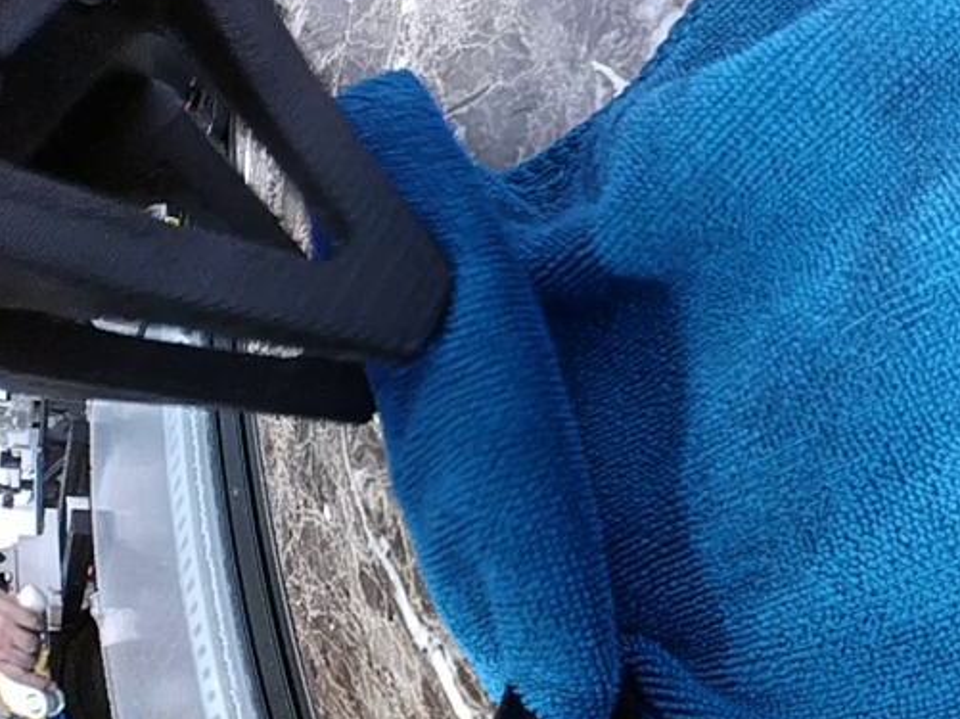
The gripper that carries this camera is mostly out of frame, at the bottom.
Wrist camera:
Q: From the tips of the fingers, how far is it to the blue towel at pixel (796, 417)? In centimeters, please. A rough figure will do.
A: ~6 centimeters
